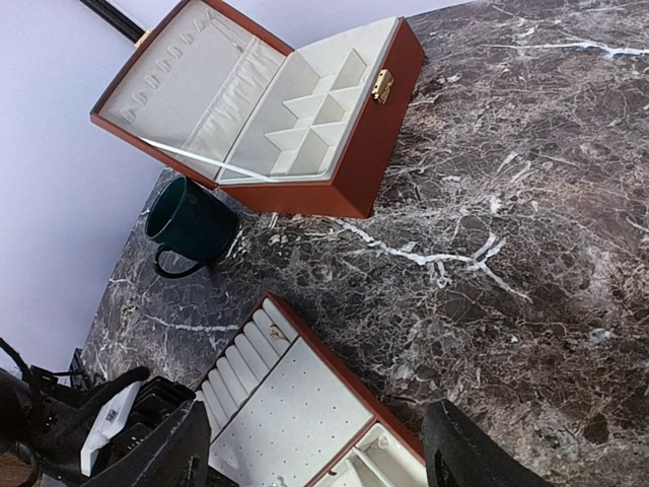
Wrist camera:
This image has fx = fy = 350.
Q: Quick one, camera's view: which side of the dark green cup is closer to the gripper, right or left?
A: right
Q: Which vertical line of a 3x3 composition grid lies closer to the box at (213, 93): left or right?
A: left
Q: To back off from the dark green cup, should the gripper head left or right in the camera's view?
A: right
